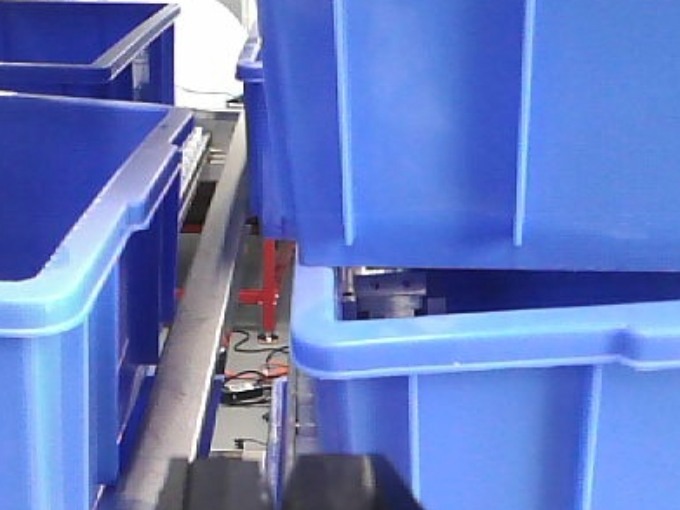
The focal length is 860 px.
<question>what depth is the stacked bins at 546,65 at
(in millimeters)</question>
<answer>318 mm</answer>
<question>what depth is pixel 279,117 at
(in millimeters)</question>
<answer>343 mm</answer>
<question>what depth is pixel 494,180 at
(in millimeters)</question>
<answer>341 mm</answer>
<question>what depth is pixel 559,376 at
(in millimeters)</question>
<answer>320 mm</answer>
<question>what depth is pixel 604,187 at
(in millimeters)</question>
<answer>343 mm</answer>
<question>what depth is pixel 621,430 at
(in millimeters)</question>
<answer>333 mm</answer>
